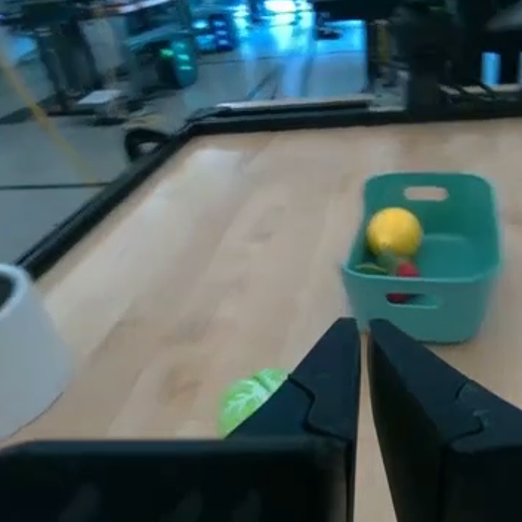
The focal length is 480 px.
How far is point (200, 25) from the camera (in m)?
4.808
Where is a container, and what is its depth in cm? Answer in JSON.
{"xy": [468, 191], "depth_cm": 39.1}
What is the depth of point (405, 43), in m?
0.649
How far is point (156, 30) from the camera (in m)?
4.543
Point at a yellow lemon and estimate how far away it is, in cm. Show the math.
Pixel: (395, 231)
Edges: (367, 232), (422, 232)
Size in the image = 422 - 367 = 55 px
Real size ≈ 4.4 cm
Distance from the camera = focal length · real size / size in the image = 480 · 4.4 / 55 = 38.4 cm
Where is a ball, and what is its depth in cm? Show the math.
Pixel: (250, 391)
Edges: (217, 423), (273, 368)
Size in the image = √((273 - 217)² + (423 - 368)²) = 78 px
Real size ≈ 4.0 cm
Distance from the camera = focal length · real size / size in the image = 480 · 4.0 / 78 = 24.6 cm
